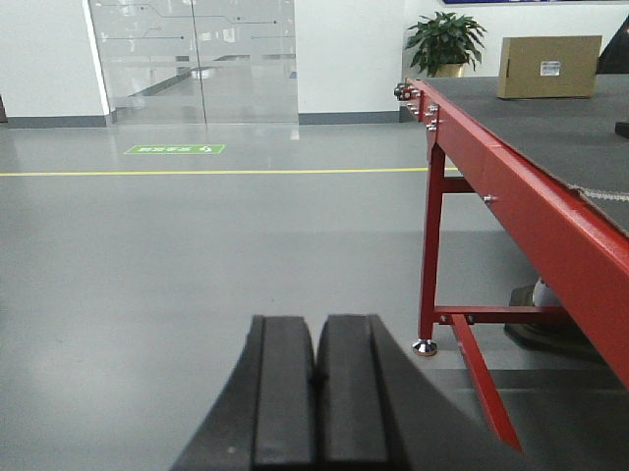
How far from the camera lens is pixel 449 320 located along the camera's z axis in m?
1.472

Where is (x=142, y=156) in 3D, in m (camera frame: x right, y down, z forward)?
(-1.237, -0.456, 3.560)

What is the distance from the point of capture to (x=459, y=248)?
6.938 feet

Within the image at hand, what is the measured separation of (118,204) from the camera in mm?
2695

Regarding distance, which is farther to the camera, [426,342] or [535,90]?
[426,342]

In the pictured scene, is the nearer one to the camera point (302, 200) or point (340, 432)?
point (340, 432)

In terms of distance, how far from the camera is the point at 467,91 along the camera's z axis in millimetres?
1452

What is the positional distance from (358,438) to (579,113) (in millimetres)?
1212

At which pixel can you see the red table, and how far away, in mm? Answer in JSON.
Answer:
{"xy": [512, 185], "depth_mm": 738}

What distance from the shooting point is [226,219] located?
96.70 inches

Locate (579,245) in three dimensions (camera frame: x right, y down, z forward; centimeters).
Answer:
(28.7, 2.9, 53.1)

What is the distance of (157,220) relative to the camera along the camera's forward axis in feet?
8.136

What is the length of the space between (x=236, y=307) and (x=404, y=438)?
1.710 metres

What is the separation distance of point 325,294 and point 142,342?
646 mm

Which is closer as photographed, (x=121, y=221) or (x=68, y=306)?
(x=68, y=306)

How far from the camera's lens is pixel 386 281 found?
188.5 centimetres

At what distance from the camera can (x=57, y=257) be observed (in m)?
2.122

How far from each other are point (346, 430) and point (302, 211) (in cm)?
243.9

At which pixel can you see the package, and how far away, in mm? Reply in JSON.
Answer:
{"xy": [547, 66], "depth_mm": 1288}
